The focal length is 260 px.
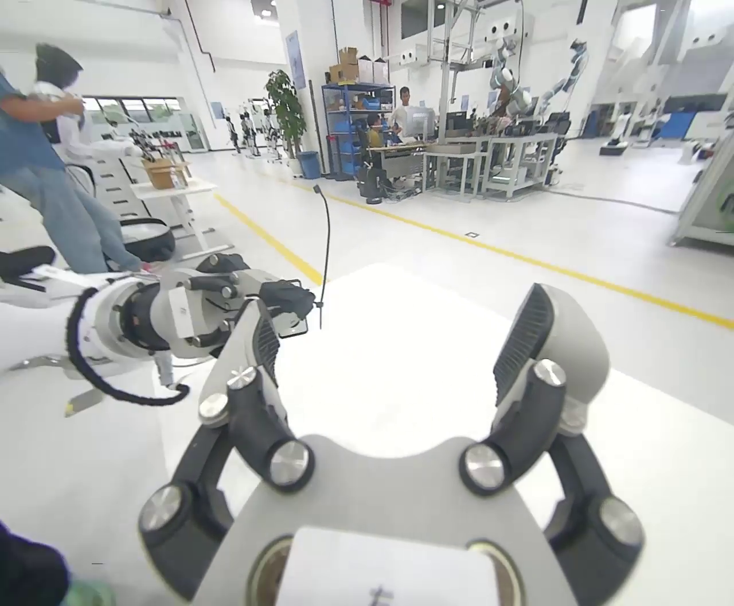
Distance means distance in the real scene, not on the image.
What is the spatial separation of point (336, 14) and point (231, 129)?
3.224 meters

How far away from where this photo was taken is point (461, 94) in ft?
14.570

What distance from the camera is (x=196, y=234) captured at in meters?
2.374

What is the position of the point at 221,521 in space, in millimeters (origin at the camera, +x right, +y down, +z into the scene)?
(-41, 58, 62)

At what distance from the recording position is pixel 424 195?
13.269 ft

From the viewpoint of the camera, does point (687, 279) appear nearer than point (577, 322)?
No

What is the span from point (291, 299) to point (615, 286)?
2361mm

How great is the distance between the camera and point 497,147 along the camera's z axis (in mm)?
3645

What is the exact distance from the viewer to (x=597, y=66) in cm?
431.5

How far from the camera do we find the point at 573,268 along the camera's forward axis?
205.4cm

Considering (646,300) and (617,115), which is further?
(617,115)

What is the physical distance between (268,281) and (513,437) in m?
0.166

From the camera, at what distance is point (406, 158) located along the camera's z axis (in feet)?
13.141

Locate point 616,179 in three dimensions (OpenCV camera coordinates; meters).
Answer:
(3.602, -1.638, 4.054)

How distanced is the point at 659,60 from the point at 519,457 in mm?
7045

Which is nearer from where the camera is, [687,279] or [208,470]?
[208,470]

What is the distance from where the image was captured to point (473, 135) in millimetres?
3735

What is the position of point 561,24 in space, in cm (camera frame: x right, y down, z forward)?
(288.2, -431.6, 426.7)

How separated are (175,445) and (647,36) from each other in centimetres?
708.2

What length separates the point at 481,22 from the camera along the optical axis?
3.901m

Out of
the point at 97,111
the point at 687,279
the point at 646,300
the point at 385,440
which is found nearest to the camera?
the point at 385,440

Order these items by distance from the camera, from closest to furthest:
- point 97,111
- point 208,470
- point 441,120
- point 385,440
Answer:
point 208,470
point 385,440
point 441,120
point 97,111

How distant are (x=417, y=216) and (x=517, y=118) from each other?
1.923 m
